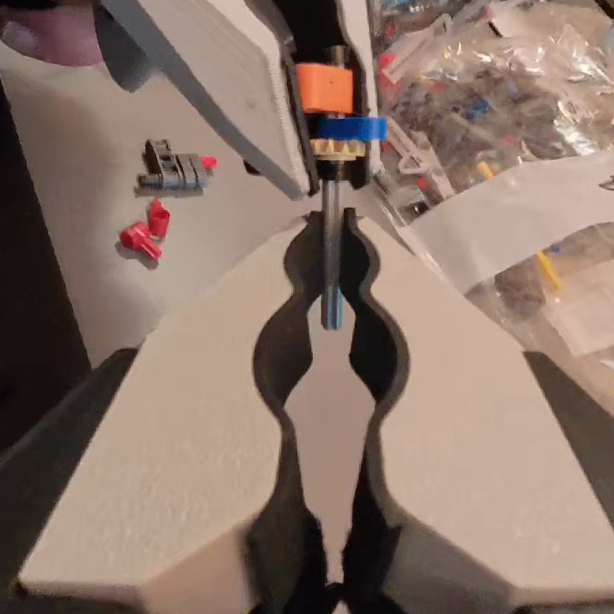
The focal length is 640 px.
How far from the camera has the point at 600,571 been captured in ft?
0.213

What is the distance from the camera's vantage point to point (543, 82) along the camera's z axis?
33.4 cm

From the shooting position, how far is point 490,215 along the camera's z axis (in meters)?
0.277

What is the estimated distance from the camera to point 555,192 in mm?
286

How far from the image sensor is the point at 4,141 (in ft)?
0.669

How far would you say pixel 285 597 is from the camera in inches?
6.76

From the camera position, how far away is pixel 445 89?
32.6 centimetres
